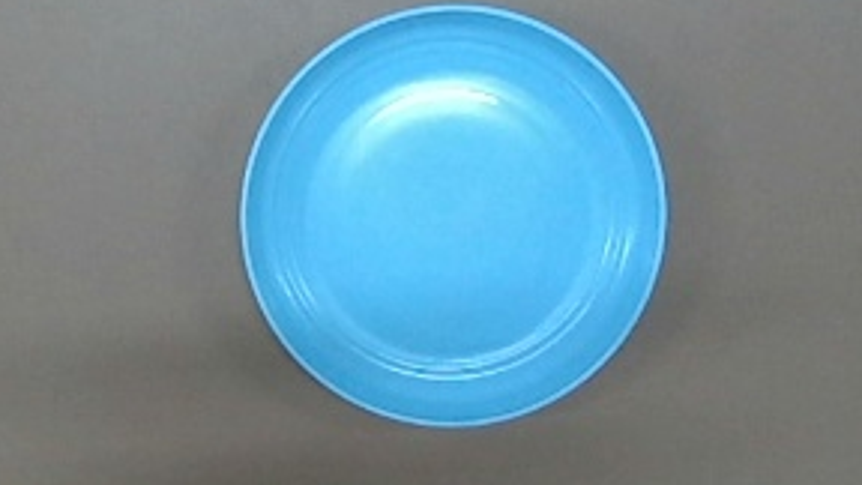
the blue plate at column 459, row 217 how wide
Tell me briefly.
Approximately 7.7 in.
